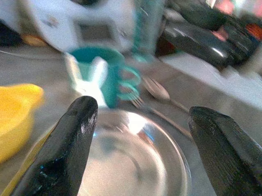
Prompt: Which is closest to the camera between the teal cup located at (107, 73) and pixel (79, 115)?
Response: Pixel (79, 115), by the look of it.

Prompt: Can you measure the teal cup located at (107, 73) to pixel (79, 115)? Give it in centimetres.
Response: Just about 14.0 centimetres.

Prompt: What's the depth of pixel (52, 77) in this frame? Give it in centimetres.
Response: About 34.5 centimetres from the camera.

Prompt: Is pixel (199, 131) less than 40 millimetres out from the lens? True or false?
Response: False

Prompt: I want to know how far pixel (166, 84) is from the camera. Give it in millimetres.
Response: About 378 millimetres from the camera.

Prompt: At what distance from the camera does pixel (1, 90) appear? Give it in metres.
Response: The camera is 0.201 metres from pixel (1, 90).

